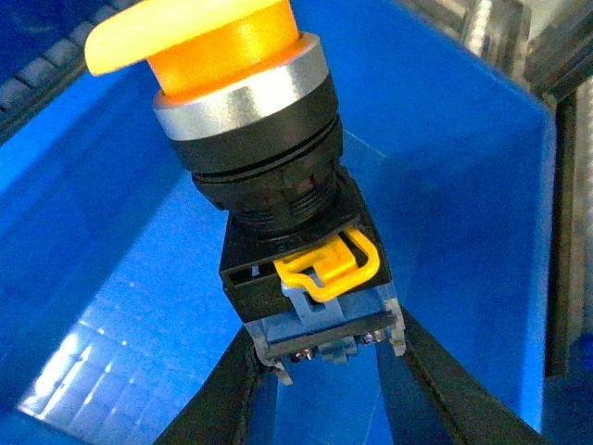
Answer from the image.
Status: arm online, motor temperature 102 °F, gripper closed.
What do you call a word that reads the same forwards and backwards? a palindrome
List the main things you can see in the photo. push-button switch, gripper fingers, blue bin
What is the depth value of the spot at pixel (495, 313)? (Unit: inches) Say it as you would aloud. eleven inches
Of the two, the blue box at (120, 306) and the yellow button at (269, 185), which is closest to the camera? the yellow button
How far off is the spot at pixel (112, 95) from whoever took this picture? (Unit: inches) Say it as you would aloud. nine inches
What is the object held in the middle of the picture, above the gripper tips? a push-button switch
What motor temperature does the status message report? 102 °F
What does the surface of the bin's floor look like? It is smooth and plain blue, with no printed pattern.
